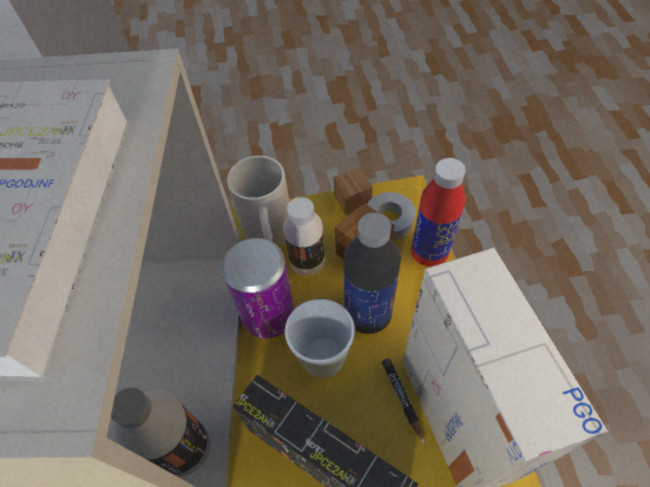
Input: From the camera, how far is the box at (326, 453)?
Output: Approx. 422 mm
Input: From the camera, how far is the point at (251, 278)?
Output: Approx. 494 mm
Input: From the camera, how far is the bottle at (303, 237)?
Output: Approx. 571 mm
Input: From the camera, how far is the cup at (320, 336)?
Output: Approx. 578 mm
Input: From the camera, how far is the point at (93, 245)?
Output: Approx. 302 mm
